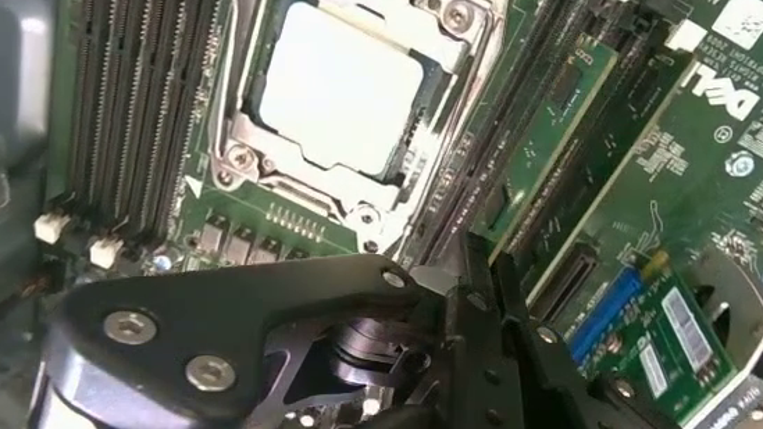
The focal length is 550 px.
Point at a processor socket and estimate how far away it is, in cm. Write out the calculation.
Pixel: (345, 82)
Endpoints: (222, 75), (468, 113)
Apparent size = sqrt((468 - 222)**2 + (113 - 75)**2) = 249 px
Actual size ~ 7.8 cm
Depth = focal length * actual size / apparent size = 550 * 7.8 / 249 = 17.2 cm
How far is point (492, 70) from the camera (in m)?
0.163
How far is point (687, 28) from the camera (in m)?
0.136
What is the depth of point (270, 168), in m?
0.185
